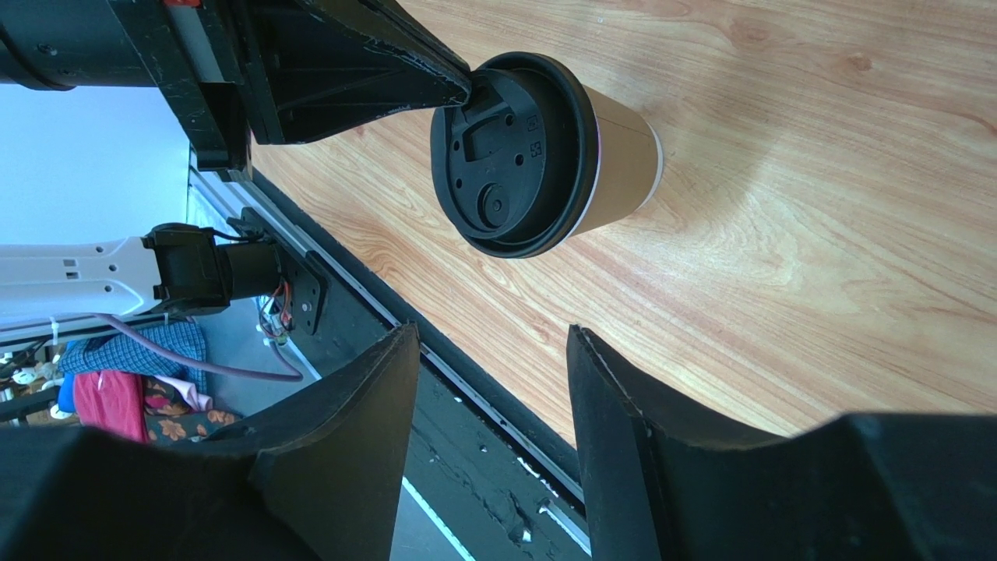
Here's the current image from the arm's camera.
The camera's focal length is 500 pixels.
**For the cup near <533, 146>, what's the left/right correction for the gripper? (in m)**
Right by 0.017 m.

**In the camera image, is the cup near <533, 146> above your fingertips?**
Yes.

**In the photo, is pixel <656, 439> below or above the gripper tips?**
Below.

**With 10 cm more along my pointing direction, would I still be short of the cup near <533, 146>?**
No.

